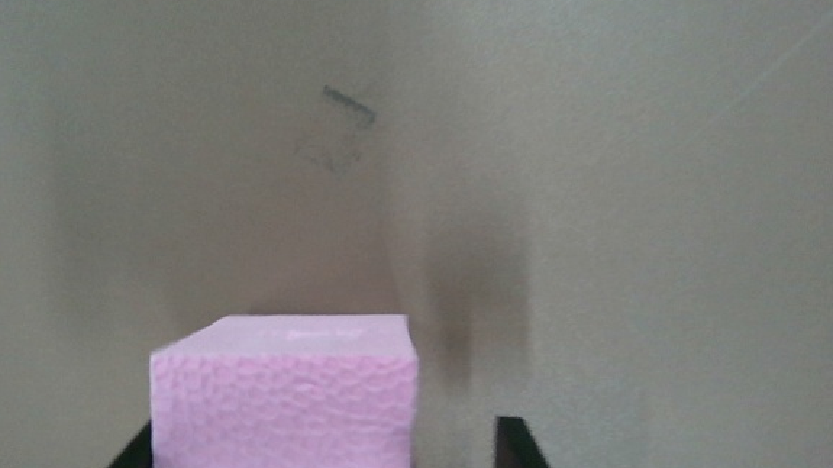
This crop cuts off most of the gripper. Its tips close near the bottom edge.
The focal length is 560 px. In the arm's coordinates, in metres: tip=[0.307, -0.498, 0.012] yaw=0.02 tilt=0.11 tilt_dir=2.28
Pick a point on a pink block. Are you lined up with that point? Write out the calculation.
Pink block: pixel (287, 445)
Where the gripper would land: (338, 451)
Gap right in the image ≈ -0.006 m
Gap up in the image ≈ 0.016 m
Image right, in the arm's axes = (cos(yaw), sin(yaw)) = (cos(0.02), sin(0.02)) = (1.000, 0.020)
Image up, in the arm's axes = (-sin(yaw), cos(yaw)) = (-0.020, 1.000)
Move = gap right * image right + gap up * image up = -0.006 * (1.000, 0.020) + 0.016 * (-0.020, 1.000) = (-0.006, 0.016) m
Goal = tip + move = (0.307, -0.498) + (-0.006, 0.016) = (0.301, -0.482) m
Length of the move = sqrt((-0.006)^2 + 0.016^2) = 0.017 m
Lined up (within 0.02 m)? 0.017 < 0.02, so yes
